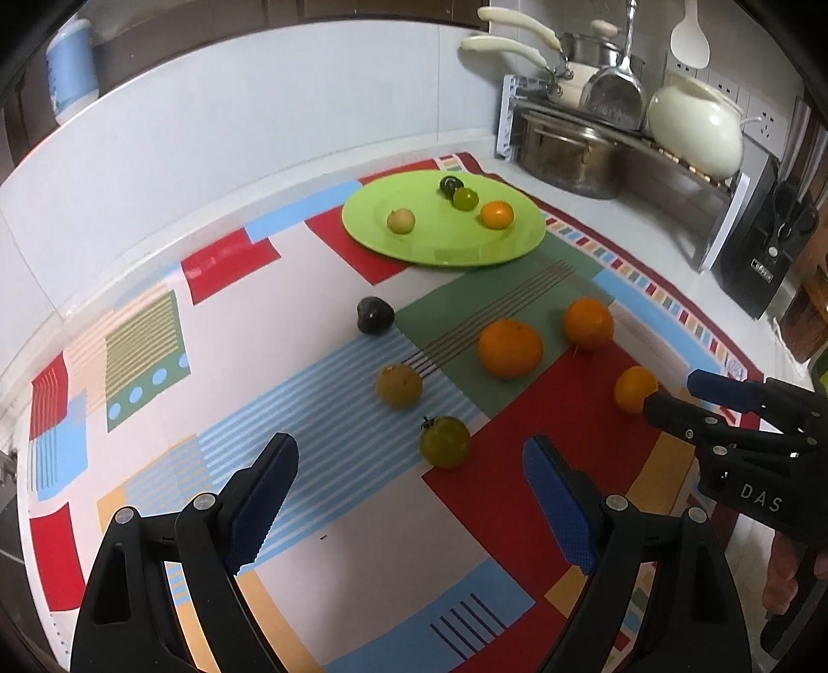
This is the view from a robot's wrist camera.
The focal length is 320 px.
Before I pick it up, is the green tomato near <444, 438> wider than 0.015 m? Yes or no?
Yes.
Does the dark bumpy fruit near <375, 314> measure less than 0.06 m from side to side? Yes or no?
Yes.
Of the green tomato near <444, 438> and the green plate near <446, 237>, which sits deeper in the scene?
The green plate.
